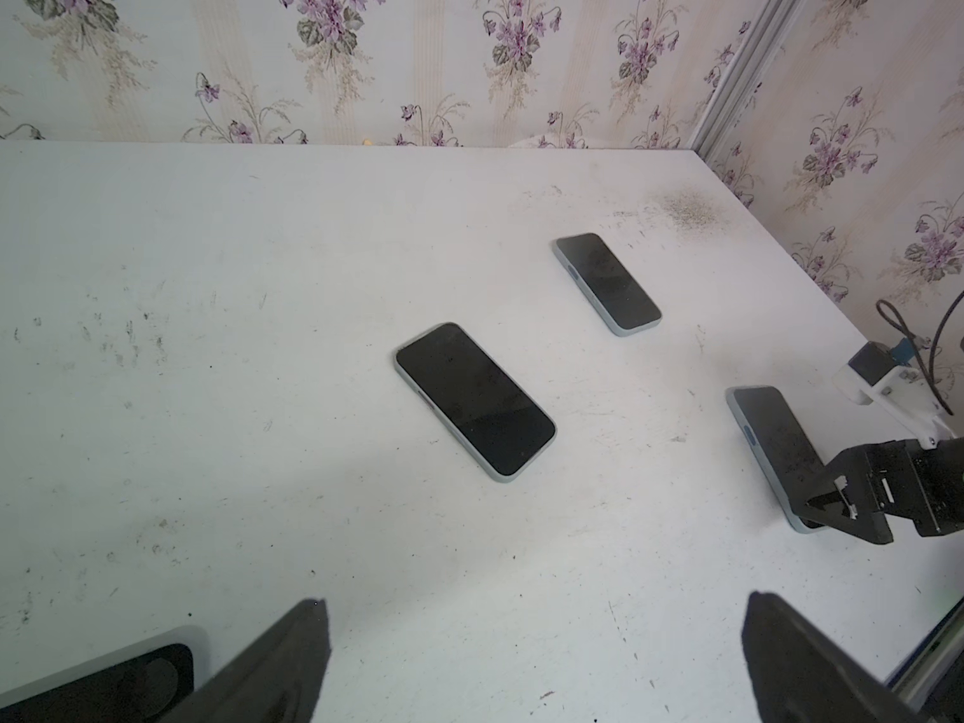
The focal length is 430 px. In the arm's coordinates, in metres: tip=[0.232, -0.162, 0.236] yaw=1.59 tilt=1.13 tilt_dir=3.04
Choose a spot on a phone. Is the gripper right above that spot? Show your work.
Phone: pixel (478, 401)
Going straight down, the gripper lands at: (444, 692)
Gap right in the picture ≈ 0.005 m
Gap up in the picture ≈ 0.196 m
Picture right, in the arm's axes = (cos(yaw), sin(yaw)) = (cos(1.59), sin(1.59)) = (-0.019, 1.000)
Picture up, in the arm's axes = (-sin(yaw), cos(yaw)) = (-1.000, -0.019)
Move = gap right * picture right + gap up * picture up = 0.005 * (-0.019, 1.000) + 0.196 * (-1.000, -0.019) = (-0.196, 0.001) m
New position = tip + move = (0.232, -0.162) + (-0.196, 0.001) = (0.036, -0.161) m
Distance to move = sqrt((-0.196)^2 + 0.001^2) = 0.196 m
Lined up (within 0.02 m)? 0.196 >= 0.02, so no
